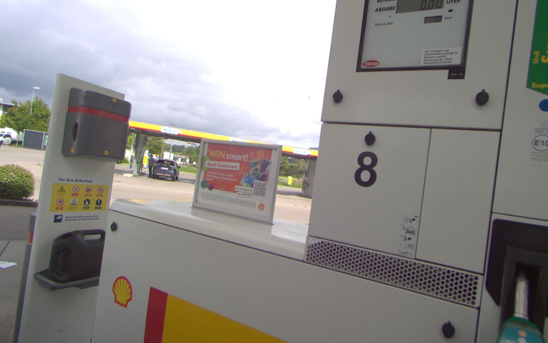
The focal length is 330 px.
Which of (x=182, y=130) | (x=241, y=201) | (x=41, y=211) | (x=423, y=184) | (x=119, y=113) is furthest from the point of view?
(x=423, y=184)

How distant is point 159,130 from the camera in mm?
23622

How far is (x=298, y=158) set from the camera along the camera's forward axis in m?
32.1

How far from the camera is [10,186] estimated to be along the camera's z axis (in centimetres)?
804

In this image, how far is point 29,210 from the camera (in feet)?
24.8

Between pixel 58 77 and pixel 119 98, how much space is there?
36 cm

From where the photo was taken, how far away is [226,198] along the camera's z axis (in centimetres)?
1833

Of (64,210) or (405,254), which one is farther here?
(405,254)

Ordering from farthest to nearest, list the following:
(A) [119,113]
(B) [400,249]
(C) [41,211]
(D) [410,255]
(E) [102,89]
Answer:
(B) [400,249] → (D) [410,255] → (C) [41,211] → (E) [102,89] → (A) [119,113]

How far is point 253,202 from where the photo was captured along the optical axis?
1807 cm

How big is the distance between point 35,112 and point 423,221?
164 feet

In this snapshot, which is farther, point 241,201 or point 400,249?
point 241,201

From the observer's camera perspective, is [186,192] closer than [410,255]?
No

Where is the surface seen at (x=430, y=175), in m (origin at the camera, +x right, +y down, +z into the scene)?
(12.46, 0.32, 26.51)

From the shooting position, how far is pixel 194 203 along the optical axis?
14736 mm

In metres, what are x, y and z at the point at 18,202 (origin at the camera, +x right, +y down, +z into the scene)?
(-5.98, 0.70, 7.93)

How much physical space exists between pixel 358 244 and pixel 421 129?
73.6ft

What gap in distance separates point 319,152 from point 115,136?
24523mm

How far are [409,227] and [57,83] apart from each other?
10.8m

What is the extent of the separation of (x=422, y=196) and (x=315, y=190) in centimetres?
873

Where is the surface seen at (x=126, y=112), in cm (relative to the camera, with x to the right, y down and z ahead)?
(-89, -34, 204)

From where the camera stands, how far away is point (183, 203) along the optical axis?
1424 cm

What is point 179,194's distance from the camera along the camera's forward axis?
16.9 metres
